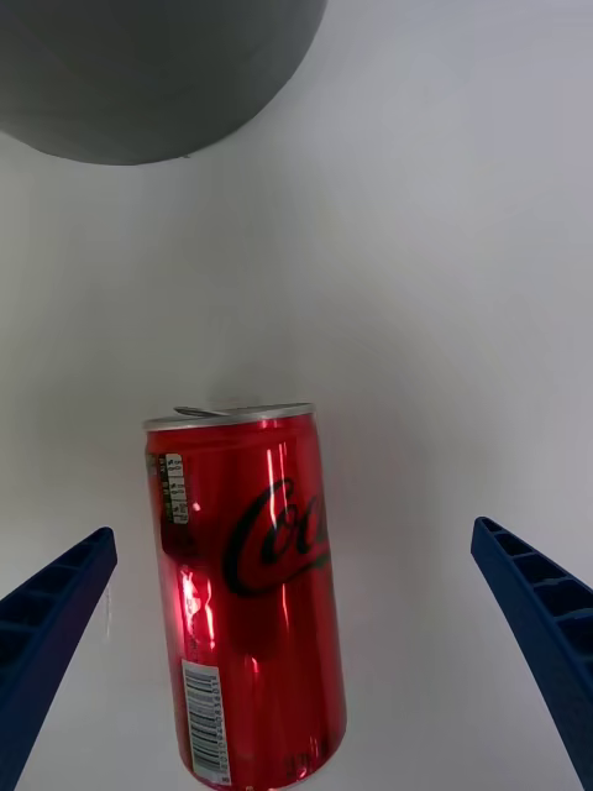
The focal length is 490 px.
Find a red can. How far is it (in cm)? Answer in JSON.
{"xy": [241, 528], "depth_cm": 12.6}
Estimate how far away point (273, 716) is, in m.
0.13
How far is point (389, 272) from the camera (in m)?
0.18
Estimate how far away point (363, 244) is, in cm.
17.8
